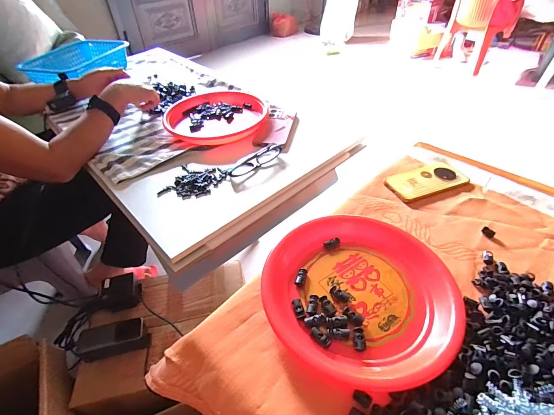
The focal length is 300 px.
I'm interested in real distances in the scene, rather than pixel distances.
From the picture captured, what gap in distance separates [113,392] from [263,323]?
0.460m

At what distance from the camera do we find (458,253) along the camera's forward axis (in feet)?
1.584

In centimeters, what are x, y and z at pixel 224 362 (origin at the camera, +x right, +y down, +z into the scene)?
(-6.3, 18.6, 36.4)

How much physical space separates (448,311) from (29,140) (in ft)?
2.563

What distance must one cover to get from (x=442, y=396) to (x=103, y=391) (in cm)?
64.4

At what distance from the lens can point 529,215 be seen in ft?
1.800

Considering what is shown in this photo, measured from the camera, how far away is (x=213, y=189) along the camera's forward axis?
1.896 feet

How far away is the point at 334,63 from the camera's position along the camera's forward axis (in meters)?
2.501

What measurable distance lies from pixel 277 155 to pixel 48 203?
548 millimetres

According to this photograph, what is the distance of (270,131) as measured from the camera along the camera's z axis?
2.321ft

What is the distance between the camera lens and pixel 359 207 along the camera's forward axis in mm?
565

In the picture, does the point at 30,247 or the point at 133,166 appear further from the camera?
the point at 30,247

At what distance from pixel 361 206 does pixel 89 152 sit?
603 millimetres

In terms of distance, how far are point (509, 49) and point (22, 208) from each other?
112.92 inches

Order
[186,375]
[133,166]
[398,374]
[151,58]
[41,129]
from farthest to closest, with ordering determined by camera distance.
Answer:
[151,58]
[41,129]
[133,166]
[186,375]
[398,374]

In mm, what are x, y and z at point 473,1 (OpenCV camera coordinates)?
(1358, -1431, 2102)

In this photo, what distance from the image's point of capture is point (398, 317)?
1.317ft

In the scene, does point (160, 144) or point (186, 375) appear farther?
point (160, 144)

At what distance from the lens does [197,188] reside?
0.577 metres

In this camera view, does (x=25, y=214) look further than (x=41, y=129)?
No

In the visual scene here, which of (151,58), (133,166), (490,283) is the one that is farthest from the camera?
(151,58)

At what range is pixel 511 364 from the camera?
333mm

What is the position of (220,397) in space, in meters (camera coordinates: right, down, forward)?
(-0.064, 0.215, 0.344)
